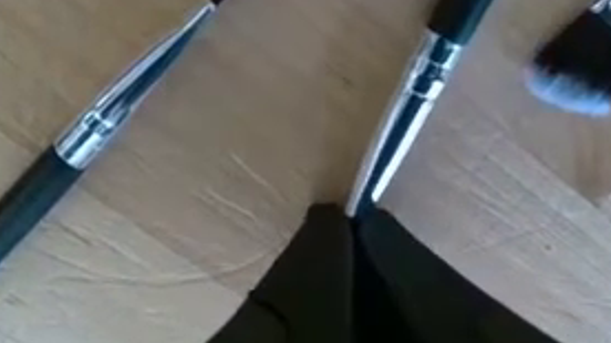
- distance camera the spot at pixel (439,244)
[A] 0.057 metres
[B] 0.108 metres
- [B]
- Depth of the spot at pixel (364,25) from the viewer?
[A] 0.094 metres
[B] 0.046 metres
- [A]
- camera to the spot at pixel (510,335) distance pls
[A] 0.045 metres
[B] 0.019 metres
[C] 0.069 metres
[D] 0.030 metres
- [C]
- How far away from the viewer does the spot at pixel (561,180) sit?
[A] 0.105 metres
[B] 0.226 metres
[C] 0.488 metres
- [A]
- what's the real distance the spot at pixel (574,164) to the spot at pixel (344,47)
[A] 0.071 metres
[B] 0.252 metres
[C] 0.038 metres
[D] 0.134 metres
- [C]
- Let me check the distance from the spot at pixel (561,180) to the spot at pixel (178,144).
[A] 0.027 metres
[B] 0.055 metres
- [B]
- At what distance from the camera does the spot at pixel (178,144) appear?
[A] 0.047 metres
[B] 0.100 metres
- [B]
